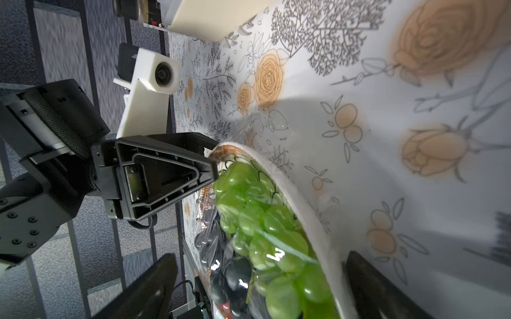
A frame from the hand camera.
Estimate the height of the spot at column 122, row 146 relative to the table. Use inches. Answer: Approx. 4.2 inches.
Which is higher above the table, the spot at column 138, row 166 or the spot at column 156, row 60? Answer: The spot at column 138, row 166.
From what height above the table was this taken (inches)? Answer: Approx. 3.7 inches.
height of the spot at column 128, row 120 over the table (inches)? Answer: Approx. 3.9 inches.
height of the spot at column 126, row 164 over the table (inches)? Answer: Approx. 4.1 inches.
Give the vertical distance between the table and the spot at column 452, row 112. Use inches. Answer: Approx. 0.0 inches.
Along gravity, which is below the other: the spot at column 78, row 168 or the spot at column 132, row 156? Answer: The spot at column 132, row 156.
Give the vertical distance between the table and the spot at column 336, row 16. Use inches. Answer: Approx. 0.0 inches.
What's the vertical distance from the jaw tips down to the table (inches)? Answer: Approx. 1.9 inches.
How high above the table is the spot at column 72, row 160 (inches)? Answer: Approx. 6.2 inches.
